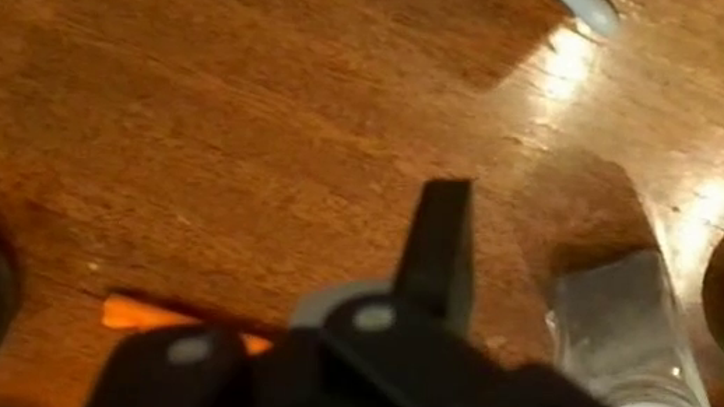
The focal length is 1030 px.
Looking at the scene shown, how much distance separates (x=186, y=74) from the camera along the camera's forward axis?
381mm

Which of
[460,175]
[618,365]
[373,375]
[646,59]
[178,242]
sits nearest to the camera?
[373,375]

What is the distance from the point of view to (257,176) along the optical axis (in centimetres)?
39.0

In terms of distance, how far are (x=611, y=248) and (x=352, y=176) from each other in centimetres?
9.9

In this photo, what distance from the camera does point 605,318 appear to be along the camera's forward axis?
334 mm

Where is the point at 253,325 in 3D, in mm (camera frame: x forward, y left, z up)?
(410, 39, -46)

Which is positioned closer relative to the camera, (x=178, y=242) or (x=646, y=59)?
(x=646, y=59)

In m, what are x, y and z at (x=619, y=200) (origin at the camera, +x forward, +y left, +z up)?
(0.368, -0.094, 0.000)

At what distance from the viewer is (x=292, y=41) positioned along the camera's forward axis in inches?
14.56

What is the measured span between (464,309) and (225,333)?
0.039 metres

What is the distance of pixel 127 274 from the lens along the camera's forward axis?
1.351ft

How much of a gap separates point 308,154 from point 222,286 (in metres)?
0.063

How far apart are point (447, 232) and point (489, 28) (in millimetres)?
230

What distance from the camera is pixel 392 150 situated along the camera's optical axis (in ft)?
1.238

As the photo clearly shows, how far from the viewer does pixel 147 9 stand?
37.5 cm

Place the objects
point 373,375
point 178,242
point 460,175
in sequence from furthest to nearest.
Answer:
point 178,242
point 460,175
point 373,375

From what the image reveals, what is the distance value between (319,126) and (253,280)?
6.6cm

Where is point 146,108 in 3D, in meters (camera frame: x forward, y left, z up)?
(0.388, 0.076, 0.035)

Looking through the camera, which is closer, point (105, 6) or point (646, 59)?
point (646, 59)

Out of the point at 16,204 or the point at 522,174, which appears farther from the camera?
the point at 16,204

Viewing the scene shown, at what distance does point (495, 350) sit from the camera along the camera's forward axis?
1.302 feet

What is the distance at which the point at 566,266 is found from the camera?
381 millimetres
